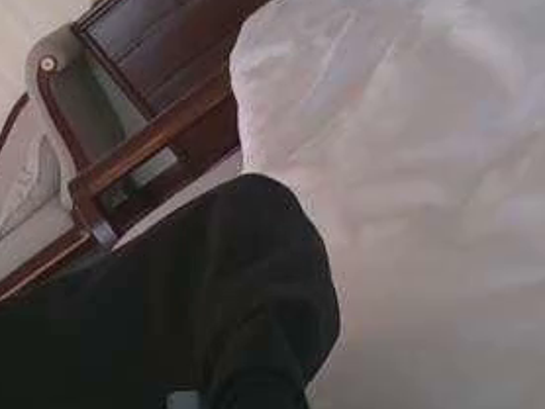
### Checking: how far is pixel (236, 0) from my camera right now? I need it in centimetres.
295.1 centimetres.

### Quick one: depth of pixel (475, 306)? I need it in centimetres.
32.8 centimetres.

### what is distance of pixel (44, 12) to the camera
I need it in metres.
3.338 metres.

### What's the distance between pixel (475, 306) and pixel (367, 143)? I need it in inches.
10.2 inches.

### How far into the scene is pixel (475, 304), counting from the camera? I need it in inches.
13.0 inches.

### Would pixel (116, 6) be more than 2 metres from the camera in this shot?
Yes.

